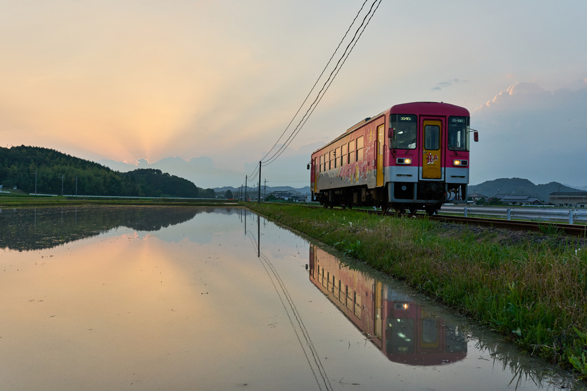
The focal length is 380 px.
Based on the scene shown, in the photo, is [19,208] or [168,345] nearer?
[168,345]

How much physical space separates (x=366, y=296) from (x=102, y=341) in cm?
350

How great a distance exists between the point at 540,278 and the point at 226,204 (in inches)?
2440

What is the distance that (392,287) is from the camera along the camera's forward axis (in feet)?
20.4

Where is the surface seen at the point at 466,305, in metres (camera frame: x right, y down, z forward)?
(2.16, 1.38, 4.78)

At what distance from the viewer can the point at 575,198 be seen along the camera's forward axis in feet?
205

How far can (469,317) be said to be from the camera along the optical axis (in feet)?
15.2

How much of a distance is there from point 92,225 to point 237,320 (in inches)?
601

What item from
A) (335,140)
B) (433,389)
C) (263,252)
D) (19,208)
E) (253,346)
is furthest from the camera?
(19,208)

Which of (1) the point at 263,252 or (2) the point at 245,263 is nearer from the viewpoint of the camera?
(2) the point at 245,263

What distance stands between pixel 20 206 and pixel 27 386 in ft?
144

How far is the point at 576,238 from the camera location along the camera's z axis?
291 inches

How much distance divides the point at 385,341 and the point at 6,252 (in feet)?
30.2

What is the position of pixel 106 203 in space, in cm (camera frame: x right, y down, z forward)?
(-2797, 116, 5709)

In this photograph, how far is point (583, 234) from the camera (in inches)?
305

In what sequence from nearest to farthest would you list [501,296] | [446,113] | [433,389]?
[433,389] → [501,296] → [446,113]

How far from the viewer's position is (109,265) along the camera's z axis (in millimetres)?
7656

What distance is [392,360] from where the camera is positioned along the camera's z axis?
3.39 metres

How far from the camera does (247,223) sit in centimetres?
2142

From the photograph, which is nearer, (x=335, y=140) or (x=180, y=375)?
(x=180, y=375)

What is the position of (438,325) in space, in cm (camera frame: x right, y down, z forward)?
(166, 148, 436)

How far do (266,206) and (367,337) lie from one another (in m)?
38.3

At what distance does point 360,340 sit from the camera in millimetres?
3871
